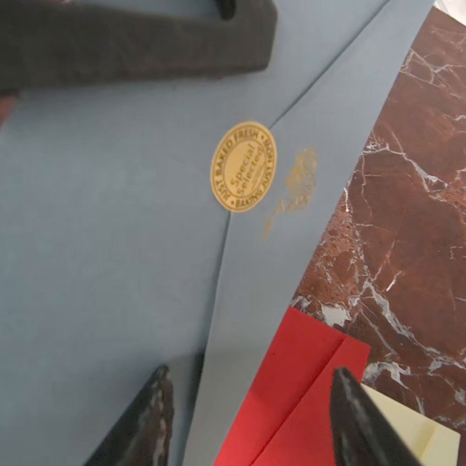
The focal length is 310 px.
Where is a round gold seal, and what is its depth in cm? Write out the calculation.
Pixel: (244, 168)
Endpoints: (225, 208), (261, 124)
Span in pixels = sqrt((261 - 225)**2 + (208 - 124)**2) = 91 px
Real span ~ 2.5 cm
Distance from the camera = focal length * real span / span in pixels = 310 * 2.5 / 91 = 8.5 cm
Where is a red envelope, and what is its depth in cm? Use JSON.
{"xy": [296, 380], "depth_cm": 20.1}
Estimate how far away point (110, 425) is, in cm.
8.5
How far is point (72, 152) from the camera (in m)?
0.063
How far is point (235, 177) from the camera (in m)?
0.090
